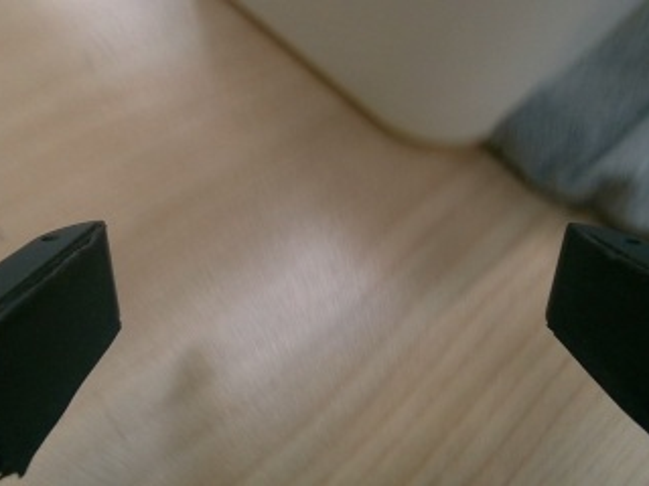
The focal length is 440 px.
Am I right that the cloth at [645, 142] is closer to the camera than the point at [13, 108], or not?
(A) No
(B) Yes
(B)
Am I right that the point at [339, 61] is closer to the camera than the point at [337, 215], or not?
(A) No
(B) Yes
(A)
Guess how far the point at [639, 448] is from the lens.
(A) 5 cm
(B) 8 cm
(C) 4 cm
(D) 12 cm
(D)
For this image, is the point at [552, 412] less than 27 cm away from the camera?
(A) Yes
(B) No
(A)
Is the point at [23, 227] less than 6 cm out from the lens?
(A) Yes
(B) No
(B)
What is the distance between the camera and the point at [457, 302]?
(A) 29 cm
(B) 14 cm
(B)
